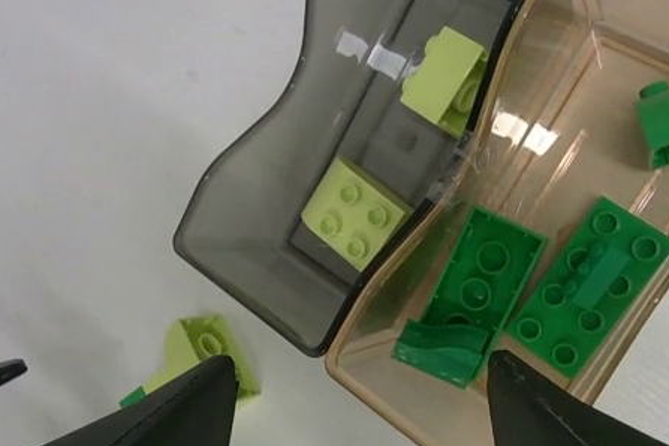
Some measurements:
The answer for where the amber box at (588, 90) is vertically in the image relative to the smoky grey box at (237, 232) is up.
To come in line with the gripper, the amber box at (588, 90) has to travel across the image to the left.
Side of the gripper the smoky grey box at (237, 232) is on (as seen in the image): left
